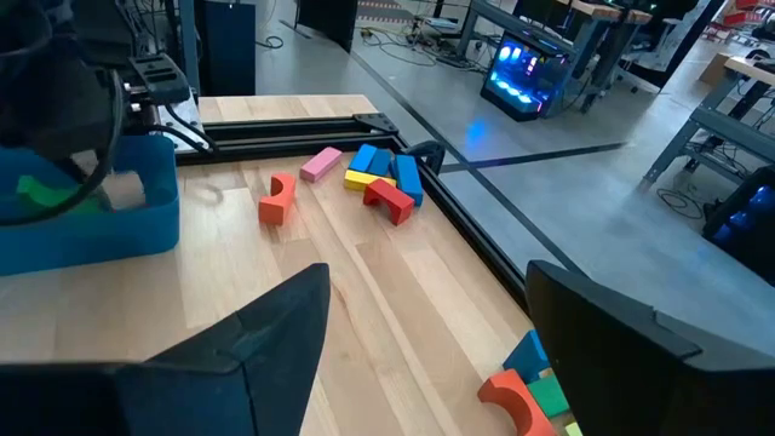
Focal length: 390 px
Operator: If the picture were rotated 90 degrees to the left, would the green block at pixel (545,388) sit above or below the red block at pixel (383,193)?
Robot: Above
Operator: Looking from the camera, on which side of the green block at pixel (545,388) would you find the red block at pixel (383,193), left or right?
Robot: Left
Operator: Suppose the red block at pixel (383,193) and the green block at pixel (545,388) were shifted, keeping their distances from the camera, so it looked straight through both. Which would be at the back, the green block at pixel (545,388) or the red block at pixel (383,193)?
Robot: The red block
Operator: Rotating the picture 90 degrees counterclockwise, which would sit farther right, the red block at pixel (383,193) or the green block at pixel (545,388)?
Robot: The green block
